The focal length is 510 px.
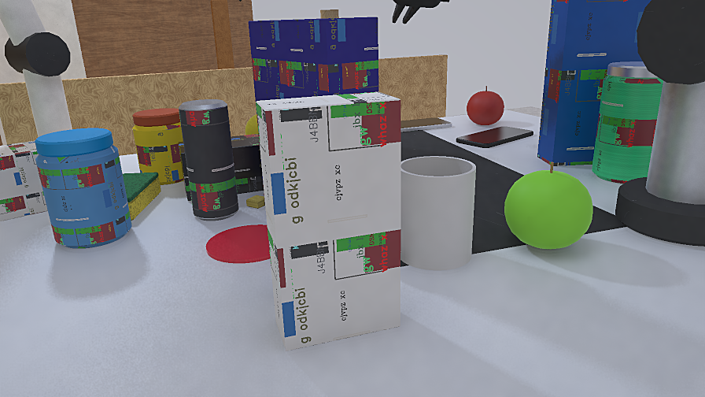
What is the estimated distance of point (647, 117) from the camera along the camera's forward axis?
64.2 cm

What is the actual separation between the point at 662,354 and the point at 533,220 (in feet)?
0.513

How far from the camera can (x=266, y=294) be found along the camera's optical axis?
43.2 centimetres

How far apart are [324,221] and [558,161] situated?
543 mm

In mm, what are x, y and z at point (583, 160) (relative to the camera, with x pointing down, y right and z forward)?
(-57, 345, 767)

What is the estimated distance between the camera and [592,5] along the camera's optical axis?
2.277 ft

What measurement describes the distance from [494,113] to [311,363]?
80.0 centimetres

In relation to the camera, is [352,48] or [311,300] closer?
[311,300]

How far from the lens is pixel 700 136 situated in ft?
1.587

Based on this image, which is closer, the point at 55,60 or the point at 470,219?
the point at 470,219

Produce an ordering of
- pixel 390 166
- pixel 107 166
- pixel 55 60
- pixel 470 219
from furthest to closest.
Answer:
pixel 55 60
pixel 107 166
pixel 470 219
pixel 390 166

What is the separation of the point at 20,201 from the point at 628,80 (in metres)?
0.764

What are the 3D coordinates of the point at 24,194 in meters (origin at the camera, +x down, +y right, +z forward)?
(-0.005, -0.400, 0.625)

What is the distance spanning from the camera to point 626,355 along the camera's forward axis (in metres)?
0.342

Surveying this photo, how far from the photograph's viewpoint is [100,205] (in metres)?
0.523

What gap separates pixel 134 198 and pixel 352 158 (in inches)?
15.28

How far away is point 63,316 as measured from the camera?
1.346 feet

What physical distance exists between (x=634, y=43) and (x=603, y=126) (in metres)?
0.139

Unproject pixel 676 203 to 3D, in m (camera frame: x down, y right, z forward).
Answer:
(0.005, 0.320, 0.506)

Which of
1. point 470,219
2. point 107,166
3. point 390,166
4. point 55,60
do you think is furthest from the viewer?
point 55,60

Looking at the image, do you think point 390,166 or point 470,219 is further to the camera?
point 470,219

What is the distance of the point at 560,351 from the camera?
34.8cm

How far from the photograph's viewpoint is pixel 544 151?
791mm
